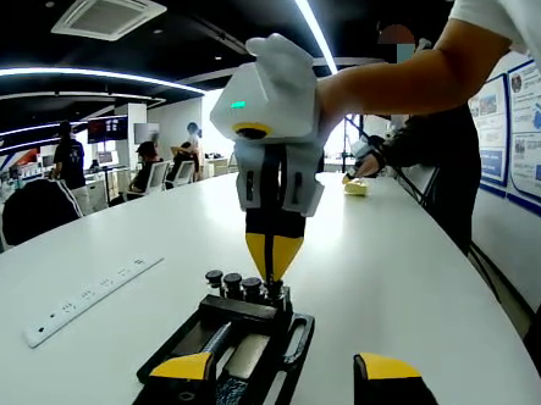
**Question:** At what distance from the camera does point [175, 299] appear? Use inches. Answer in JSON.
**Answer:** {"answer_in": 12.3}

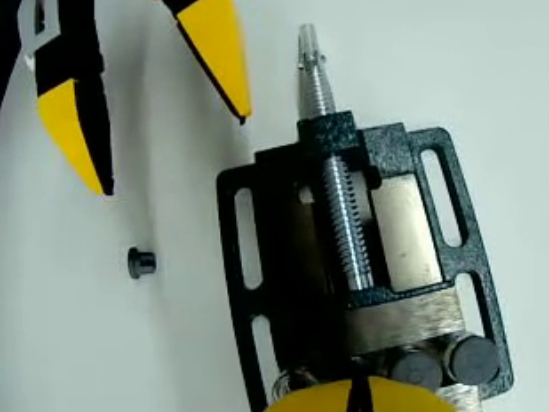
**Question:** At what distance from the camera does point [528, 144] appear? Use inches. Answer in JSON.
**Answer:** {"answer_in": 7.4}

